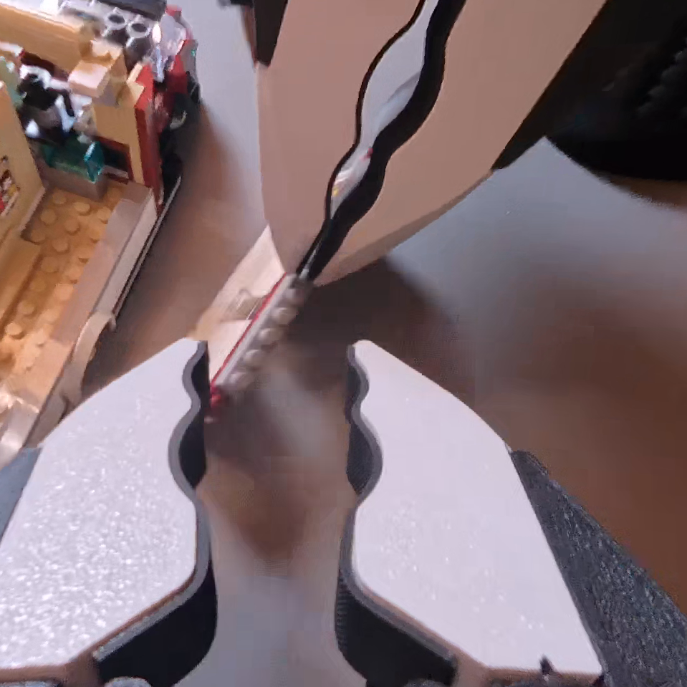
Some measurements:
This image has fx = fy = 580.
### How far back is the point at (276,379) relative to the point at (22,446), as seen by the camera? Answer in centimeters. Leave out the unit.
5.3

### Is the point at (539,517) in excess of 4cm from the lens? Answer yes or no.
Yes.

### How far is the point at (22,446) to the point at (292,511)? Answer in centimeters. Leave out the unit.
8.2

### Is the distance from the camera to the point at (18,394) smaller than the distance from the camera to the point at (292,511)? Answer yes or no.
Yes.

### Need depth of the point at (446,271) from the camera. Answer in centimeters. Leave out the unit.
23.3

